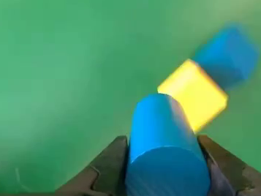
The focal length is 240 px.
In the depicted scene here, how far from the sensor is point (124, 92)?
182 millimetres

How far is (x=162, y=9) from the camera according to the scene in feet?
0.543

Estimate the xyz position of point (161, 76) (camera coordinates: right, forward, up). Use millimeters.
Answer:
(23, 177, 16)

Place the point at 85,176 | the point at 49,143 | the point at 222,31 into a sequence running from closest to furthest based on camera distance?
1. the point at 85,176
2. the point at 222,31
3. the point at 49,143

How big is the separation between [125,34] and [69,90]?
6.0cm

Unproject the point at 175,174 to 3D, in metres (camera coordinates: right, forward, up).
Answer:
(0.015, 0.078, -0.026)

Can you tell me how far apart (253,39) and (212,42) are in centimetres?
2.9

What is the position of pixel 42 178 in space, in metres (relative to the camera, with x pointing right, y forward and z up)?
(-0.077, 0.205, -0.069)

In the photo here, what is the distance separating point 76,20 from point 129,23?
0.122ft

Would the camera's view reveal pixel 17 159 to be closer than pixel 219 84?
No

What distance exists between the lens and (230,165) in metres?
0.074

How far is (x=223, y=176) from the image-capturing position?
0.069 m

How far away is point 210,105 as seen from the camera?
0.147m

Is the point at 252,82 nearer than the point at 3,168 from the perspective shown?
Yes

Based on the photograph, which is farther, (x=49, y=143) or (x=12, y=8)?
(x=49, y=143)

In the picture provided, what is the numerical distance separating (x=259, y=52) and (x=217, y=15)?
0.133 ft

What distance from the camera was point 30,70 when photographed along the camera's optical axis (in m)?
0.182

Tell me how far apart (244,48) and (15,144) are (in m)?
0.193

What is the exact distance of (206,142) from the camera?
96 mm

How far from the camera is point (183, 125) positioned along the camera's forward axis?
0.094 meters

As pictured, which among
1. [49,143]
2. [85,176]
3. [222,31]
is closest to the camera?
[85,176]

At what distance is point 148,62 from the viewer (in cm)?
17.5

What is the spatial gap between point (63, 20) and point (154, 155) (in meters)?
0.133
